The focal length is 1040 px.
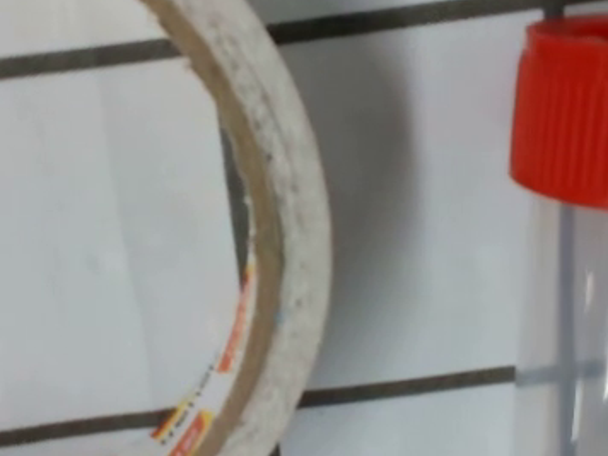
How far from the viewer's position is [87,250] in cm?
13.0

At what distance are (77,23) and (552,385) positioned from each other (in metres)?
0.071

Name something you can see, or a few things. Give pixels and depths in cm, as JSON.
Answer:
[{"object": "tape roll", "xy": [292, 272], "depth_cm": 12.0}]

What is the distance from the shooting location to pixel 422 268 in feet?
0.437

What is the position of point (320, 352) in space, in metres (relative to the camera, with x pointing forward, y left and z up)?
(0.135, -0.002, -0.016)

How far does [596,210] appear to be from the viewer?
11.7cm

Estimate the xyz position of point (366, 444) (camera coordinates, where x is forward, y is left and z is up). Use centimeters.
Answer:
(14.0, -0.8, -2.9)

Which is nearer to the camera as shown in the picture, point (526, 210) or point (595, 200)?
point (595, 200)

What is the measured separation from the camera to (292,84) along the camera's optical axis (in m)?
0.115

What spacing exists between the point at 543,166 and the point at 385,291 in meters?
0.030

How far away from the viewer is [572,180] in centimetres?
11.0

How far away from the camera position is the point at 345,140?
0.128m

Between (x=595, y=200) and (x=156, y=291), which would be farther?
(x=156, y=291)

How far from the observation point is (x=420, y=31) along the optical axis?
0.125 m

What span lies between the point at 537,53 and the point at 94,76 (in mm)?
51

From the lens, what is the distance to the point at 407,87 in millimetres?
127
